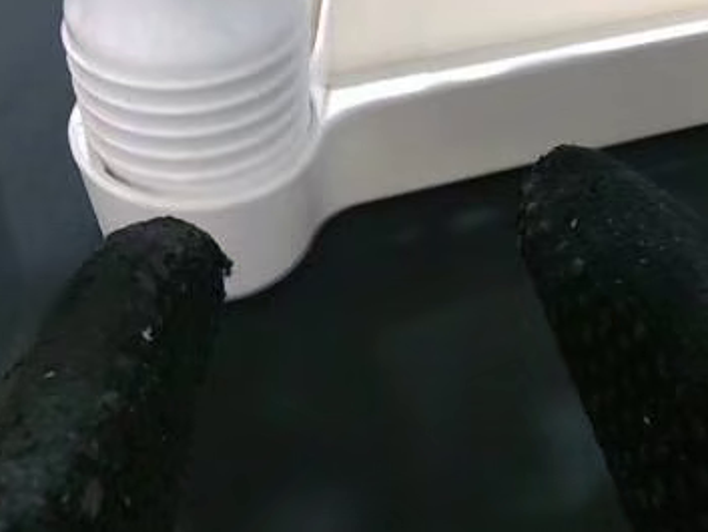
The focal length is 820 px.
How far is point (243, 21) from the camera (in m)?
0.14
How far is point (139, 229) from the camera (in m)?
0.09
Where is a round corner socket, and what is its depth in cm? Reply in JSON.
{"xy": [267, 225], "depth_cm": 18.1}
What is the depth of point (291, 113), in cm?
16.5
